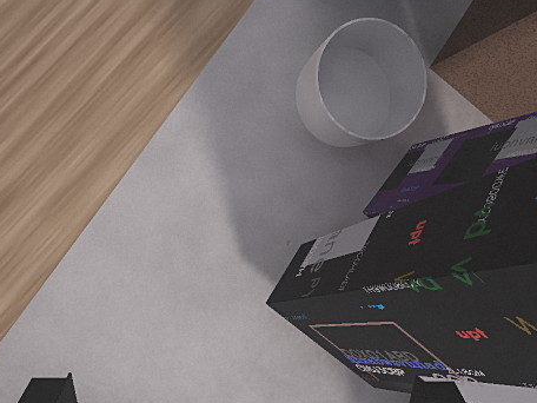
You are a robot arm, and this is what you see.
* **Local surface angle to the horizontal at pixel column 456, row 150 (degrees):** 90
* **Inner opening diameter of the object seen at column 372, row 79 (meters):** 0.053
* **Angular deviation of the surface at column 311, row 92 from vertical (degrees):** 1
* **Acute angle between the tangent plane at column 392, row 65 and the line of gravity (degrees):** 3
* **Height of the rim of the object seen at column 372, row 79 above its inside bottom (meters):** 0.031
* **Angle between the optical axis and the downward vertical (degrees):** 15
